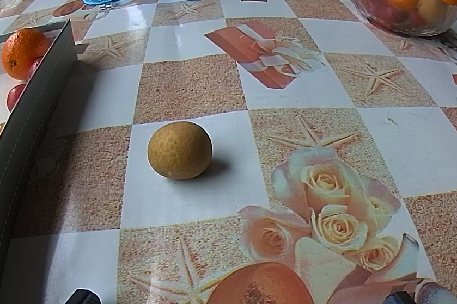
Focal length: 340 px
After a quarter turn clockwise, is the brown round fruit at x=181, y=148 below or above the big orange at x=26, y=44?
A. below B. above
A. below
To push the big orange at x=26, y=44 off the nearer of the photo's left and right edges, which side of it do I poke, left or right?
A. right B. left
A. right
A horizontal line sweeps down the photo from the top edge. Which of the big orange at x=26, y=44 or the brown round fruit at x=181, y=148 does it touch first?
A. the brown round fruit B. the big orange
B. the big orange
